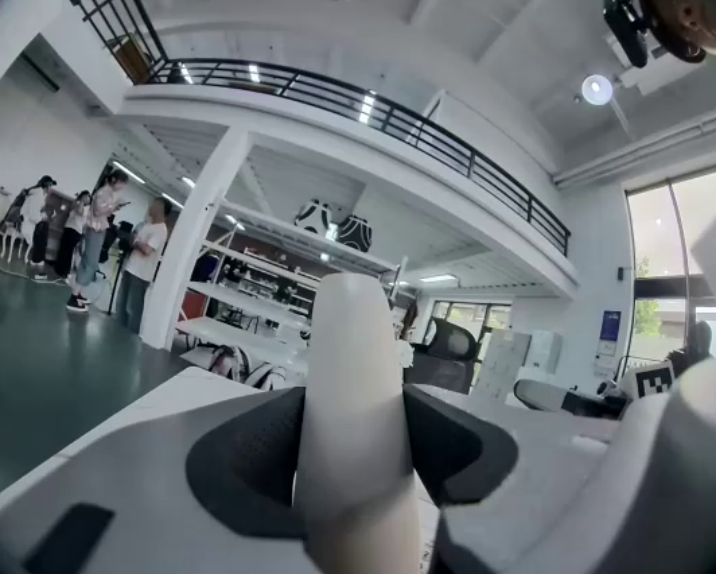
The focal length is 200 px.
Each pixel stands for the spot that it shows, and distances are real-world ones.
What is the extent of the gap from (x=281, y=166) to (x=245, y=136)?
982 mm

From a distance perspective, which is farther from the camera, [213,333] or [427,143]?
[427,143]

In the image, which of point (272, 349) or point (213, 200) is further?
point (272, 349)

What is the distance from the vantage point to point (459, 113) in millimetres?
2548

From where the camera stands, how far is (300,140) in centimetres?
170.7

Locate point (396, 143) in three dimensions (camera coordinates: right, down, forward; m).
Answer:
(0.398, -1.467, 1.809)

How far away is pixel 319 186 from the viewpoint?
2872 mm

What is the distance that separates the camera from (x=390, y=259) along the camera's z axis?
4946 millimetres

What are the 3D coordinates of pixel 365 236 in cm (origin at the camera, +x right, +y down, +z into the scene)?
(7.5, -51.3, 202.5)

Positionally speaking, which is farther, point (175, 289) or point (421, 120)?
point (421, 120)

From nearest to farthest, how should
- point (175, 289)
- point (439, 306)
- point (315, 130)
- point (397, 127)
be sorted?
point (175, 289), point (315, 130), point (397, 127), point (439, 306)

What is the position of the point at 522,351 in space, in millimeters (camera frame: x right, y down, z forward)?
(2854, 1117, 2906)

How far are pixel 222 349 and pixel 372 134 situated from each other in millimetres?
2362

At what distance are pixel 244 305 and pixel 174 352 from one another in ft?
3.448

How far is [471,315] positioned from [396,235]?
2.984 metres

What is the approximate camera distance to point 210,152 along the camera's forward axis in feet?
8.265

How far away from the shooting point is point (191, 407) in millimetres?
329

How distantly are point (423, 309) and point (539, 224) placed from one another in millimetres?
3485

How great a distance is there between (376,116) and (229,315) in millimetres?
3461

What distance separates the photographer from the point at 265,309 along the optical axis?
6.572ft

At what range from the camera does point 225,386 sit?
47.3cm

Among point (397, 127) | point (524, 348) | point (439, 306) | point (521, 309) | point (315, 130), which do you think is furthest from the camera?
point (439, 306)

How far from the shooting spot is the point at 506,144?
8.840 feet
